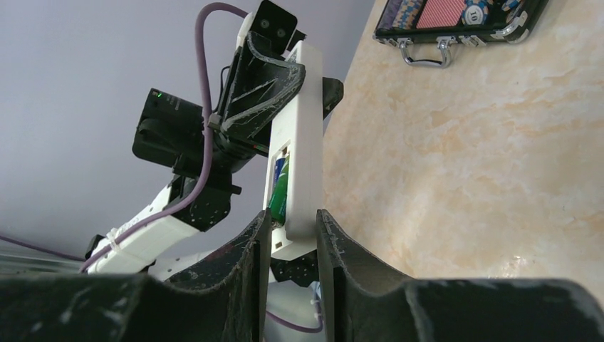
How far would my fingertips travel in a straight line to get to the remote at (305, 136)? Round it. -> about 5 centimeters
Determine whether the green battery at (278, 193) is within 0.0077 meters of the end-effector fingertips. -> no
